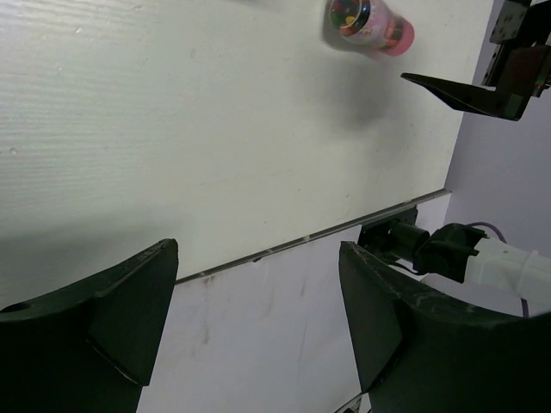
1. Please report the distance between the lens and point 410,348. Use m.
around 0.073 meters
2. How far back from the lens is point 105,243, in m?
around 0.265 meters
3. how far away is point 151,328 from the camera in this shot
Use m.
around 0.118 meters
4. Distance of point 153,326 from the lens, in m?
around 0.121 meters
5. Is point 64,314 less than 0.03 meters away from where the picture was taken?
no
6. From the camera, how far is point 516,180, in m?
around 0.700 meters
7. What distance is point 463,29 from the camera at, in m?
around 0.580 meters
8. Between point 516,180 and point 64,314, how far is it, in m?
around 0.848 meters
